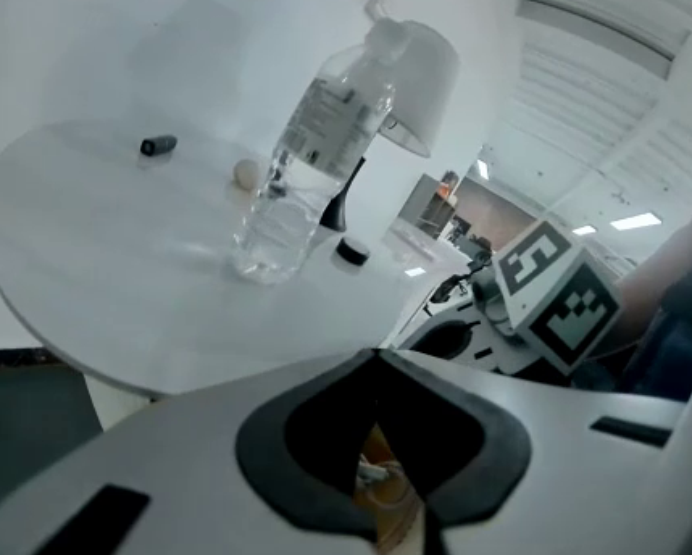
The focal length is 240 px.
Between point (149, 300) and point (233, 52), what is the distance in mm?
583

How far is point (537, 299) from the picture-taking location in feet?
0.388

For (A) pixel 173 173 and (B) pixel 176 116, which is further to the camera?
(B) pixel 176 116

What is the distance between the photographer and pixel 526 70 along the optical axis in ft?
4.808

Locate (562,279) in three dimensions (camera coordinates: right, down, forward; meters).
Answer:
(0.122, 0.006, 0.109)

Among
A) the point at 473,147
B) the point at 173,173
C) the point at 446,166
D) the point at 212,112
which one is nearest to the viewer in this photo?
the point at 173,173

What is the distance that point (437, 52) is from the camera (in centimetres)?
25.2

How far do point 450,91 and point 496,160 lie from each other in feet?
17.320

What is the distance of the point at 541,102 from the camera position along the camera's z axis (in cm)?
175.8

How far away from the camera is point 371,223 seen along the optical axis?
639mm

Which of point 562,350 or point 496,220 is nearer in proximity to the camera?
point 562,350

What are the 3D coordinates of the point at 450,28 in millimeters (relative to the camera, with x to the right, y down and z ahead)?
(447, -1096, 672)

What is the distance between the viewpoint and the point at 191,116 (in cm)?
43.7

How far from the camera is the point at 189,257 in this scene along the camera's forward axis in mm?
184

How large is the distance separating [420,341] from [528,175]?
5367 millimetres

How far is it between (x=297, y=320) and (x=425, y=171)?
1.523 meters

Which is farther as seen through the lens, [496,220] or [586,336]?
[496,220]

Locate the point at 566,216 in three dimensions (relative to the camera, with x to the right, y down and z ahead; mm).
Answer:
(4708, -1121, 3872)

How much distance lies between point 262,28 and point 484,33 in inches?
53.17

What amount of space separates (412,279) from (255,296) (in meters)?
0.291

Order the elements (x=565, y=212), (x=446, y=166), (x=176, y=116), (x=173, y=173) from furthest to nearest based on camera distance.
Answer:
(x=565, y=212), (x=446, y=166), (x=176, y=116), (x=173, y=173)

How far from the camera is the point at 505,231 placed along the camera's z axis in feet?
16.021

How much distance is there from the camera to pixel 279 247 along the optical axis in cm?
19.2
